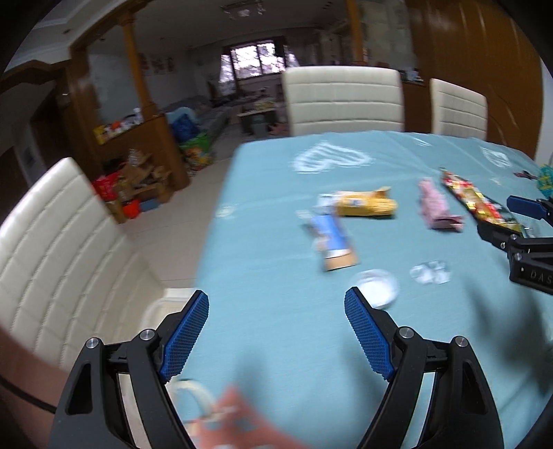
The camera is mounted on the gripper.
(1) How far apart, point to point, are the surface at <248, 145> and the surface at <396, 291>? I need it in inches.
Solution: 20.0
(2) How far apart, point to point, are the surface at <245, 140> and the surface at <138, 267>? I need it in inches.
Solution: 113.8
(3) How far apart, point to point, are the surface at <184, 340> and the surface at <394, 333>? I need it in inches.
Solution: 3.5
